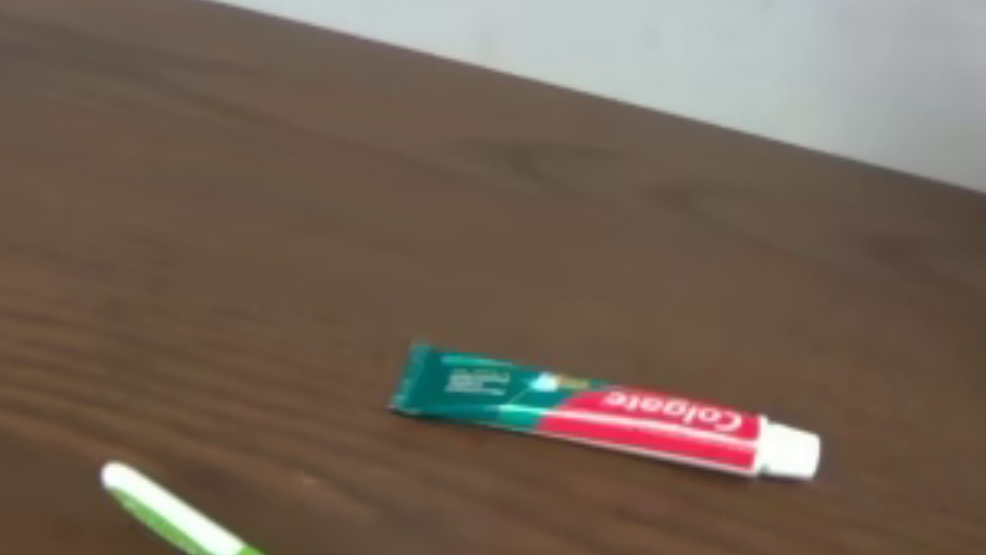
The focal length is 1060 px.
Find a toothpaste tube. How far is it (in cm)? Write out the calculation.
Position in the image: (497, 393)
Edges: (404, 377), (817, 461)
Apparent span = √((817 − 404)² + (461 − 377)²) = 421 px
True span ≈ 14.6 cm
Distance from the camera = focal length × true span ÷ apparent span = 1060 × 14.6 ÷ 421 = 36.8 cm
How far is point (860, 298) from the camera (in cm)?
49.8
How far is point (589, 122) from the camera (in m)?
0.589
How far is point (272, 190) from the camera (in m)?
0.456
